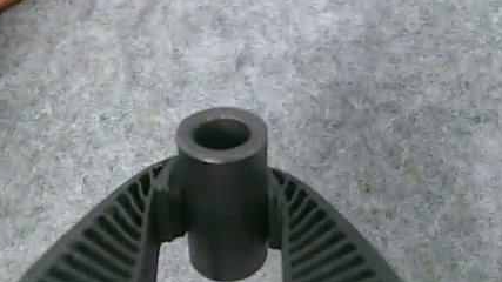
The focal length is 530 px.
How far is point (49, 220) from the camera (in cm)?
23.5
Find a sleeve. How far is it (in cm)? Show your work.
Location: (221, 197)
Opposite edges: (216, 280), (219, 107)
Size in pixels = √((219 − 216)² + (280 − 107)²) = 173 px
True size ≈ 4.2 cm
Distance = focal length × true size / size in pixels = 530 × 4.2 / 173 = 12.9 cm
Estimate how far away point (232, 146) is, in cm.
13.3
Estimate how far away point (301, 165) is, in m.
0.232
